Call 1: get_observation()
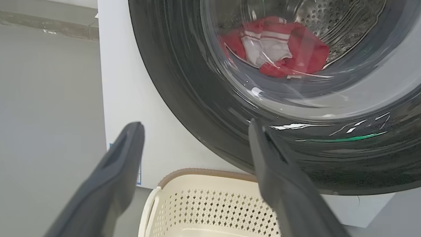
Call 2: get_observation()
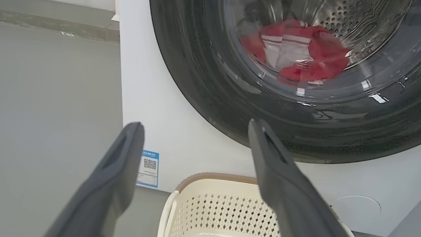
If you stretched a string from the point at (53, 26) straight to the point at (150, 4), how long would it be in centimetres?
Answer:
Close to 94.0 centimeters.
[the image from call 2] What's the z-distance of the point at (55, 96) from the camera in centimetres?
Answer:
Close to 77.2 centimeters.
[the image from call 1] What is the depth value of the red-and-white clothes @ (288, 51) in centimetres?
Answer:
It's 48.2 centimeters away.
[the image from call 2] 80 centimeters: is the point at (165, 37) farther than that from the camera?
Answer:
no
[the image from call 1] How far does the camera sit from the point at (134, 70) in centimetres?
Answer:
I'd say 40.7 centimeters.
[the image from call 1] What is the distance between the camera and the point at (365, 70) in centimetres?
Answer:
Somewhere near 39.7 centimeters.
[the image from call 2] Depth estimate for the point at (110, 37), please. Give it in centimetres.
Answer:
The camera is 103.4 centimeters from the point at (110, 37).
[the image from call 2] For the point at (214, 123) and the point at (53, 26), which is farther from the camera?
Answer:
The point at (53, 26) is further away.
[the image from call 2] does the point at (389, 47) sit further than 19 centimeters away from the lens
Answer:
yes
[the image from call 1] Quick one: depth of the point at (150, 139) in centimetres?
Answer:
I'd estimate 49.2 centimeters.
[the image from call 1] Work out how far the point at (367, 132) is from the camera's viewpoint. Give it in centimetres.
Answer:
39.0 centimeters or so.
